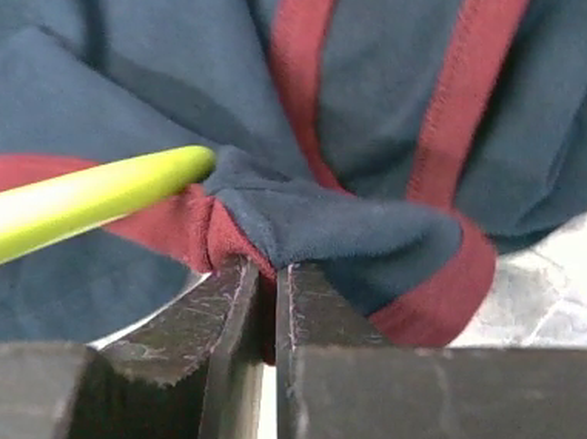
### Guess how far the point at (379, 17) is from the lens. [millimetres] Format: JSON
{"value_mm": 178}

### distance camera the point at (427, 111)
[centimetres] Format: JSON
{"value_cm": 17.5}

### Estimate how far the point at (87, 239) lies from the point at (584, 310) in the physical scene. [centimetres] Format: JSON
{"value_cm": 19.4}

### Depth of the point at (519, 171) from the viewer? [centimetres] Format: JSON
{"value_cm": 18.3}

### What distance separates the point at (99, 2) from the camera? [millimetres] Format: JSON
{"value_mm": 207}

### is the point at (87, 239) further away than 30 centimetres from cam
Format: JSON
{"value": false}

